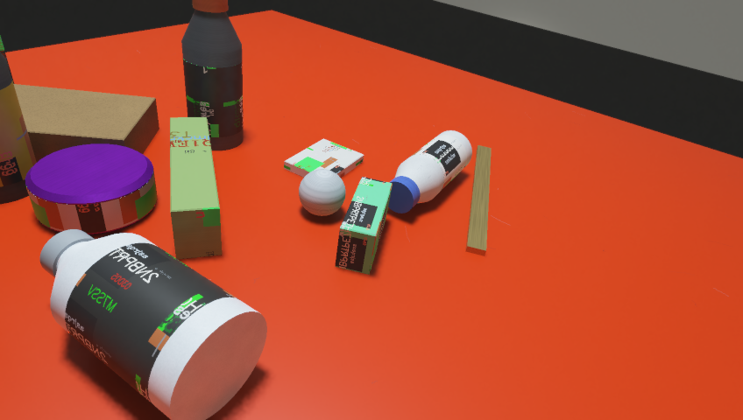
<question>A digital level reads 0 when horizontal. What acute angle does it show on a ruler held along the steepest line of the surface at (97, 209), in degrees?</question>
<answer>90</answer>
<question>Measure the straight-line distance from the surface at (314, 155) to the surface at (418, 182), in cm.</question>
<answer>12</answer>
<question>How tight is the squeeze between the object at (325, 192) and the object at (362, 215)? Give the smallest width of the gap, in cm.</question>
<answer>1</answer>
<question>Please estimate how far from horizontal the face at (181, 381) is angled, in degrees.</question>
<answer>89</answer>
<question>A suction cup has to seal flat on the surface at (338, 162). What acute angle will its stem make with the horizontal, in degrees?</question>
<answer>90</answer>
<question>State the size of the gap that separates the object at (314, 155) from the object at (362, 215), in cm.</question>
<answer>4</answer>
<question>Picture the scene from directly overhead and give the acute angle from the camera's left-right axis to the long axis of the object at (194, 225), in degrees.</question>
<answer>71</answer>
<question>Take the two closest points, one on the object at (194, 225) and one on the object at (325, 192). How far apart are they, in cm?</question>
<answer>7</answer>
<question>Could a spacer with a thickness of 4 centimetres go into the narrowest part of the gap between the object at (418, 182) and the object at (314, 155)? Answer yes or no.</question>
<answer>yes</answer>
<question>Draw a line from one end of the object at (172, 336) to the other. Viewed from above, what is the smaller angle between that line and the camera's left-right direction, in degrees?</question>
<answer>33</answer>
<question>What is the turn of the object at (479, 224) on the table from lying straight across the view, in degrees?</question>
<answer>77</answer>
